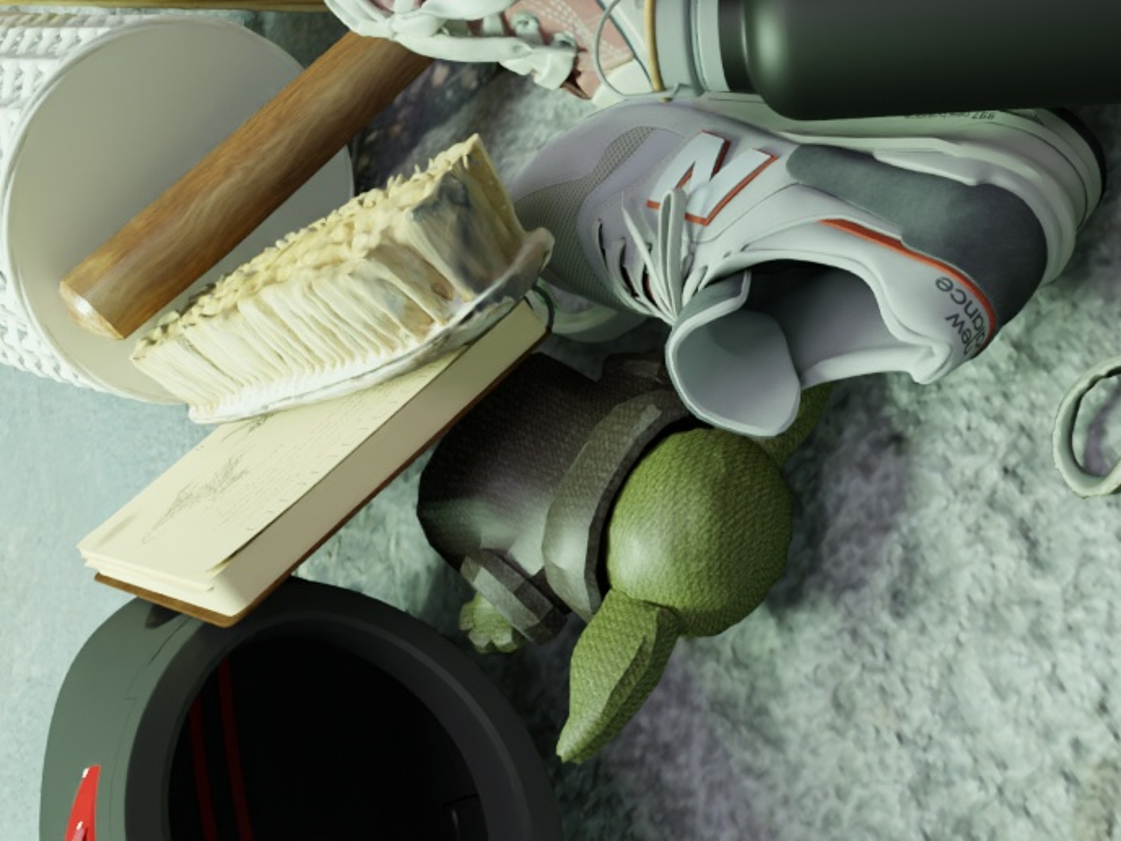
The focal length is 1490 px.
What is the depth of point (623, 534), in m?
0.52
